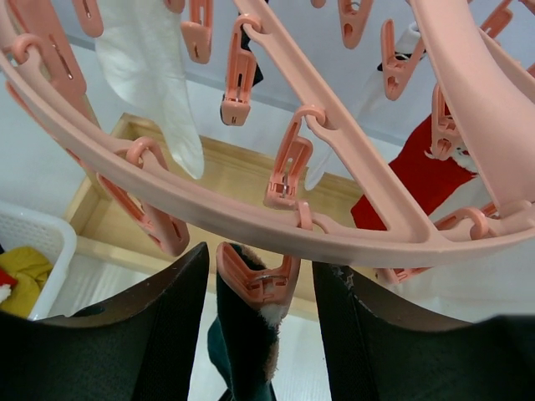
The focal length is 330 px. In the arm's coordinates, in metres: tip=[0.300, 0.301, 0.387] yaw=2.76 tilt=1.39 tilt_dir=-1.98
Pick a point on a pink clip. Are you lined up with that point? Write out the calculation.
Pink clip: at (255, 280)
Spot straight below the gripper: (223, 342)
Gap right in the image ≈ -0.001 m
Gap up in the image ≈ -0.016 m, ignoring height (the point only appears above the landing spot because of the viewpoint)
Image right, in the arm's axes = (cos(yaw), sin(yaw)) = (cos(2.76), sin(2.76)) = (-0.928, 0.372)
Image up, in the arm's axes = (-sin(yaw), cos(yaw)) = (-0.372, -0.928)
Move = gap right × image right + gap up × image up = -0.001 × (-0.928, 0.372) + (-0.016) × (-0.372, -0.928) = (0.007, 0.014) m
New position = tip + move = (0.300, 0.301) + (0.007, 0.014) = (0.307, 0.315) m
Distance to move = √(0.007² + 0.014²) = 0.016 m
Lined up (within 0.02 m)? 0.016 < 0.02, so yes
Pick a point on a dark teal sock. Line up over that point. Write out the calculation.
Dark teal sock: at (242, 351)
Spot straight below the gripper: (223, 342)
Gap right in the image ≈ -0.002 m
Gap up in the image ≈ -0.040 m
Image right, in the arm's axes = (cos(yaw), sin(yaw)) = (cos(2.76), sin(2.76)) = (-0.928, 0.372)
Image up, in the arm's axes = (-sin(yaw), cos(yaw)) = (-0.372, -0.928)
Move = gap right × image right + gap up × image up = -0.002 × (-0.928, 0.372) + (-0.040) × (-0.372, -0.928) = (0.017, 0.036) m
New position = tip + move = (0.300, 0.301) + (0.017, 0.036) = (0.317, 0.337) m
Distance to move = √(0.017² + 0.036²) = 0.040 m
Lined up before the move (within 0.02 m)? 0.040 ≥ 0.02, so no
